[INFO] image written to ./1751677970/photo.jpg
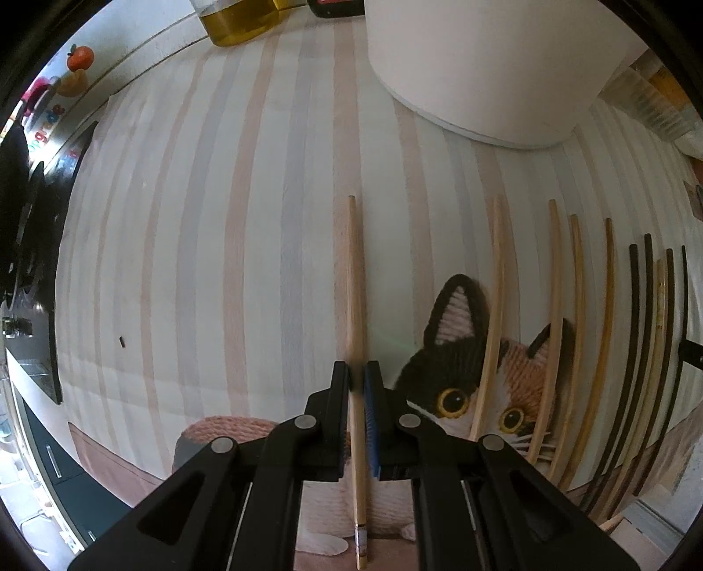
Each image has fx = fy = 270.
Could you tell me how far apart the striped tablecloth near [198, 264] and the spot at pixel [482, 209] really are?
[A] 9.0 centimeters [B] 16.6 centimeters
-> B
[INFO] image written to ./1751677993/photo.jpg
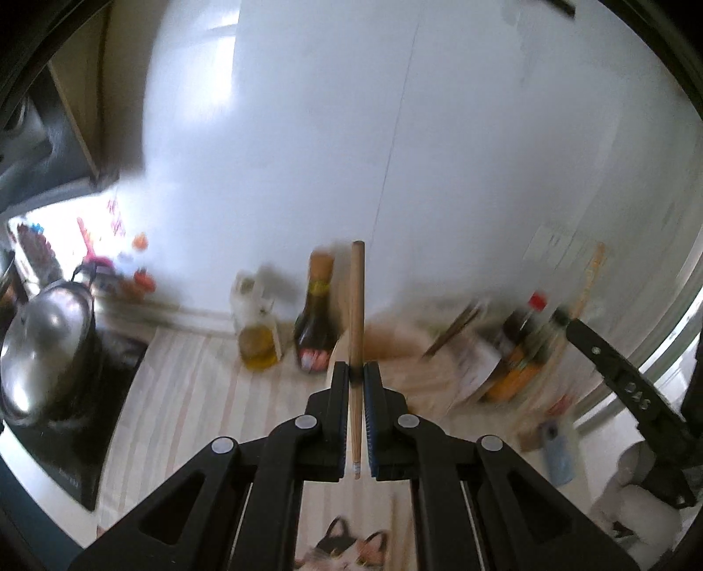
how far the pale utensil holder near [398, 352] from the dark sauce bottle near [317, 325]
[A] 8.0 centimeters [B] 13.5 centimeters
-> B
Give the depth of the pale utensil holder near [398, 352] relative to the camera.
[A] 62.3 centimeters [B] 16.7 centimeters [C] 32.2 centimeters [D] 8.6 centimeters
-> C
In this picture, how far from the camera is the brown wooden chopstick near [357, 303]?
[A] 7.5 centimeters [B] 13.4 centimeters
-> B
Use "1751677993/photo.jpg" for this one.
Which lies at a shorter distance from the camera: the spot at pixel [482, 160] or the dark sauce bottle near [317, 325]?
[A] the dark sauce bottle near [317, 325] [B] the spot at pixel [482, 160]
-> B
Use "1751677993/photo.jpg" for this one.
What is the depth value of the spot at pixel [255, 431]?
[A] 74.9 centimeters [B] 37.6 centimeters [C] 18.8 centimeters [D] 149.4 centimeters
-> B
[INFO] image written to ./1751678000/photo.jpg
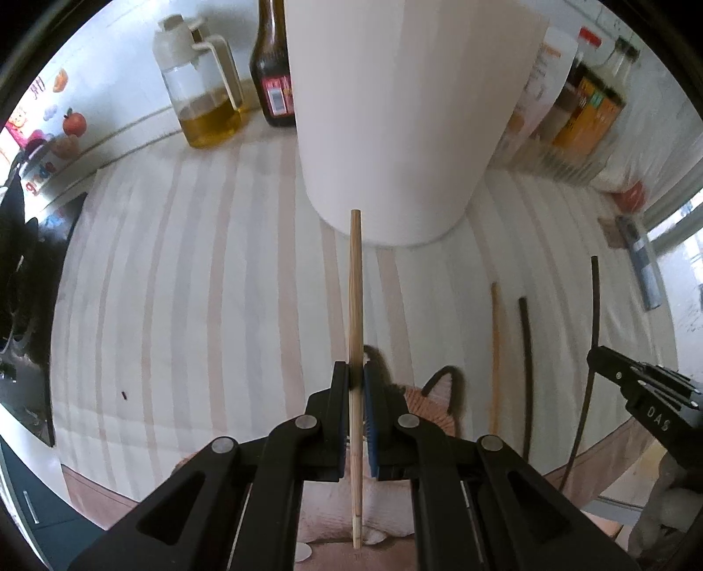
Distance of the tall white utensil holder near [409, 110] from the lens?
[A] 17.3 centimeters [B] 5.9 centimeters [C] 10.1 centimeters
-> C
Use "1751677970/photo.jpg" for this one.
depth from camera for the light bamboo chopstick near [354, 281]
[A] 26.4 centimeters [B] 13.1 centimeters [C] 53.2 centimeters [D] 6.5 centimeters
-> B
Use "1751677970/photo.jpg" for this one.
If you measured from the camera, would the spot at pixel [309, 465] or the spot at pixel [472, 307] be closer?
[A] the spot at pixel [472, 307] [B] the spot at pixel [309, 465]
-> B
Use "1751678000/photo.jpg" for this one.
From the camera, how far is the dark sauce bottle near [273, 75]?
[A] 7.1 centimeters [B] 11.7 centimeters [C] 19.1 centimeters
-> C
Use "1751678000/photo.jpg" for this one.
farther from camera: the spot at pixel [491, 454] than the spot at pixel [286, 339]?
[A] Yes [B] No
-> B
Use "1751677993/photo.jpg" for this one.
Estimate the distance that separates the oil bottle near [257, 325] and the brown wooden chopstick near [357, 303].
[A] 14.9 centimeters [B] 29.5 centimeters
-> B
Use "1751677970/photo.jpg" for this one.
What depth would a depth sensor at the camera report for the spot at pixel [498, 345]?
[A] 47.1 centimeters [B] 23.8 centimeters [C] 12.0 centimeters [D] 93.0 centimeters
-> C
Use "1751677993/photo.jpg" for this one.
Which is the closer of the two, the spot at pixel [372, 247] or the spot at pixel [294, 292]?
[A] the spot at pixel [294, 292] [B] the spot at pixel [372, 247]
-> B
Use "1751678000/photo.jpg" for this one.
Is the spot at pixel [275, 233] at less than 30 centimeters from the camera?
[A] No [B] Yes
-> B
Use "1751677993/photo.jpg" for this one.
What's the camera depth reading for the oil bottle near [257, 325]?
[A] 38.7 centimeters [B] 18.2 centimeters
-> A
